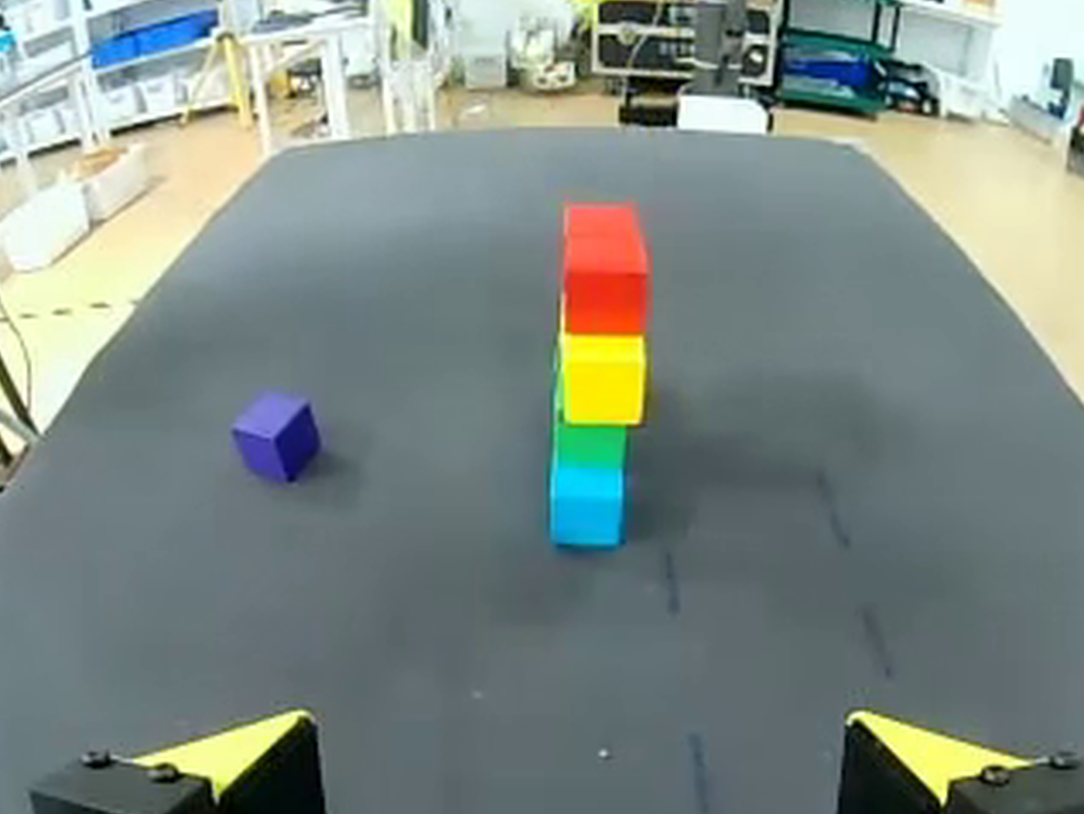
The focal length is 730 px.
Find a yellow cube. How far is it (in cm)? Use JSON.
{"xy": [603, 367], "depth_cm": 26.6}
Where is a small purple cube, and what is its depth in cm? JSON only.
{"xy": [278, 429], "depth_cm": 31.9}
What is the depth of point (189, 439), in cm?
35.8
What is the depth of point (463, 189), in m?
0.61
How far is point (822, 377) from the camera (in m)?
0.41
